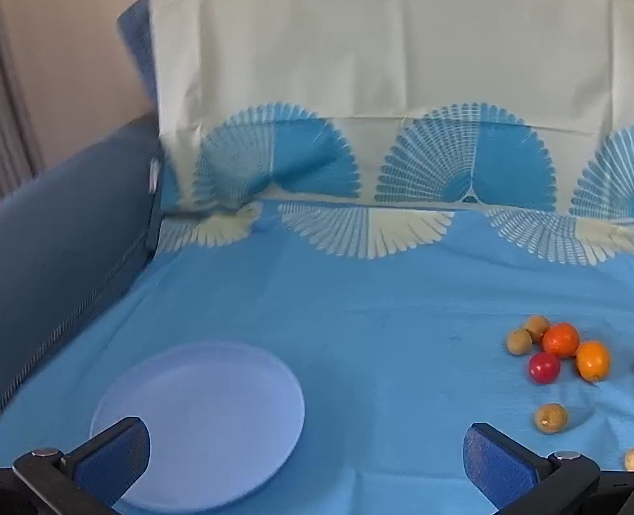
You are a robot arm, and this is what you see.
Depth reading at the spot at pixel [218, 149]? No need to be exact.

72 centimetres

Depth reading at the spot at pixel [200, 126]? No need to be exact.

71 centimetres

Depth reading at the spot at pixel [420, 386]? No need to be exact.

43 centimetres

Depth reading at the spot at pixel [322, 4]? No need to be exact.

63 centimetres

